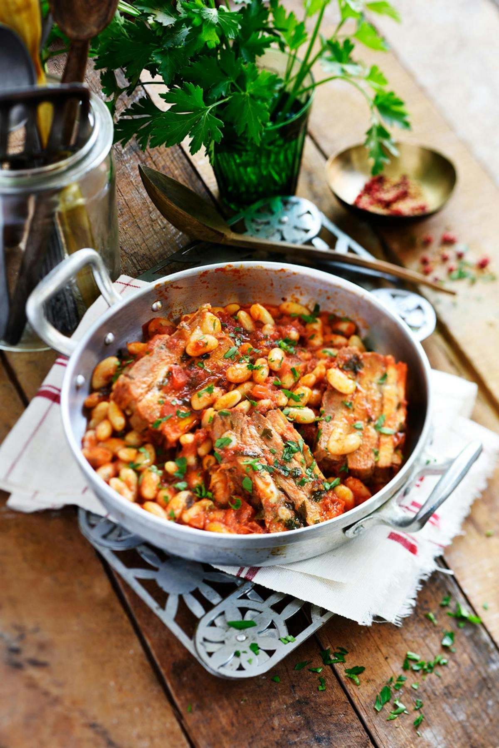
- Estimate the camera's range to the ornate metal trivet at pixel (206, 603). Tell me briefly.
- 29.5 inches from the camera.
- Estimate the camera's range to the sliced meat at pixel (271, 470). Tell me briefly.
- 28.3 inches from the camera.
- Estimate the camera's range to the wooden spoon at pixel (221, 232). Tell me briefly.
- 33.6 inches from the camera.
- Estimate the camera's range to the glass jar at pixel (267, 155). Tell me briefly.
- 35.9 inches from the camera.
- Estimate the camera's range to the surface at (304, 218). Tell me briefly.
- 36.8 inches from the camera.
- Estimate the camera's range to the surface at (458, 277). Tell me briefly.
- 40.0 inches from the camera.
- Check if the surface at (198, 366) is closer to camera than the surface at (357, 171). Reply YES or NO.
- YES
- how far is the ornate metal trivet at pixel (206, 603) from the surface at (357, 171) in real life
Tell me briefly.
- Estimated: 18.8 inches.
